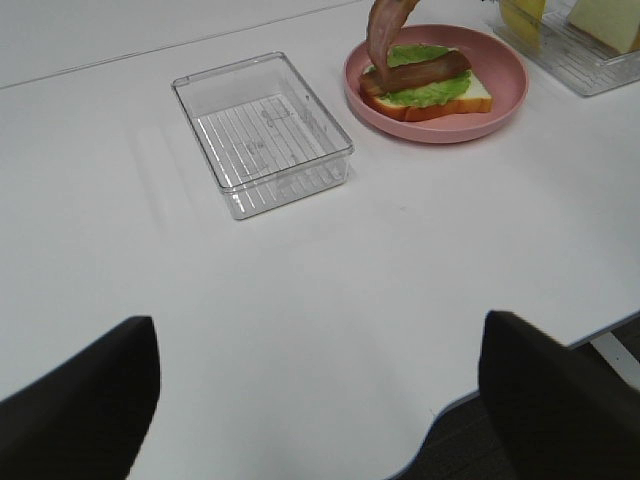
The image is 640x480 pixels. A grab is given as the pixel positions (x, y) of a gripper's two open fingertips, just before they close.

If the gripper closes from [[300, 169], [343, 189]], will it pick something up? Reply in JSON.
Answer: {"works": true}

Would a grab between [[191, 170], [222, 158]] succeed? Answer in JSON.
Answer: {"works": true}

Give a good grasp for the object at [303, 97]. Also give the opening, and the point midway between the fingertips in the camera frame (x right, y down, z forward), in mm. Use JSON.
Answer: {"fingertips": [[284, 113], [322, 96]], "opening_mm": 51, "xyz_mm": [-16, -128, 556]}

